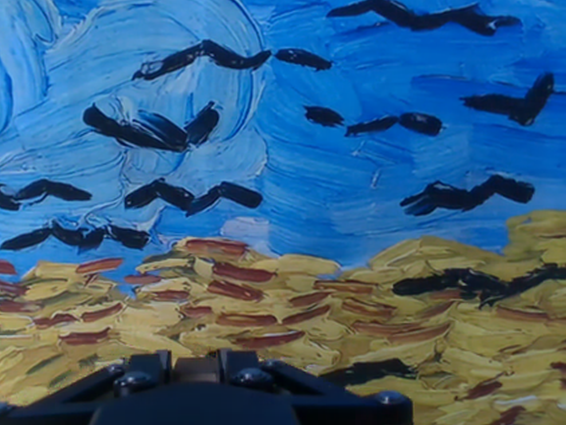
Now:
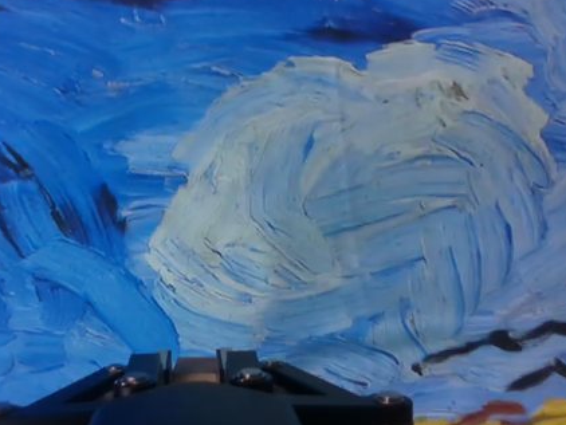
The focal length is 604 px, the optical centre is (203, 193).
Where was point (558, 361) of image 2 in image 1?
[56, 224]
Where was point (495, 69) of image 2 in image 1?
out of view
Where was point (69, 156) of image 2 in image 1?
out of view
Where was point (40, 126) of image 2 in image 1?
out of view
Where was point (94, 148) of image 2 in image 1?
out of view
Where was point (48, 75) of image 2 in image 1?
out of view
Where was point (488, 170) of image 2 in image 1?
out of view
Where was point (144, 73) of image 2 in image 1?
out of view
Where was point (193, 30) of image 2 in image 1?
out of view
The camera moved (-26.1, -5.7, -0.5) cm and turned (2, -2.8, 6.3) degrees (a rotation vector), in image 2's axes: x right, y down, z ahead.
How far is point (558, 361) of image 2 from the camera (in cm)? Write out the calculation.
In image 1: (56, 224)
Lens distortion: small
With the camera's turn undone = (56, 224) rotated by (-2, 2.8, -6.3) degrees = (92, 259)
Disparity in x = 92 − 558 = -466 px
Pixels from centre = 92 − 203 = -111 px
Depth = (focal length × move right − pixels from centre × move ahead) ÷ disparity = (604 × (-26.1) − (-111) × (-0.5)) ÷ (-466) = (-15764.4 − 55.5) ÷ (-466) = -15819.9 ÷ (-466) = 33.9 cm
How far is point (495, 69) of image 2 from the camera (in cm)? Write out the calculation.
In image 1: out of view, so can't triangulate
Estimated depth ≈ 32.6 cm
